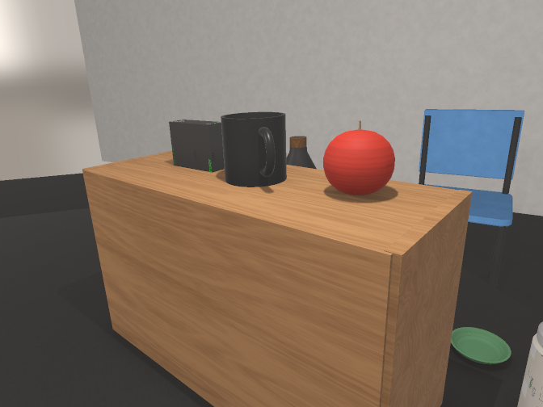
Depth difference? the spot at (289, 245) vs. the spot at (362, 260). 1.8 in
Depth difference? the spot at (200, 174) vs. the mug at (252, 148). 3.4 in
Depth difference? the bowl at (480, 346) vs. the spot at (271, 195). 7.0 in
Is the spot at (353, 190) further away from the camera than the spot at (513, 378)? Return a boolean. false
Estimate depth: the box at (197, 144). 21.3 in
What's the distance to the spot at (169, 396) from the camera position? 20.8 in
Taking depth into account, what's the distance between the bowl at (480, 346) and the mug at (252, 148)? 18.8 in
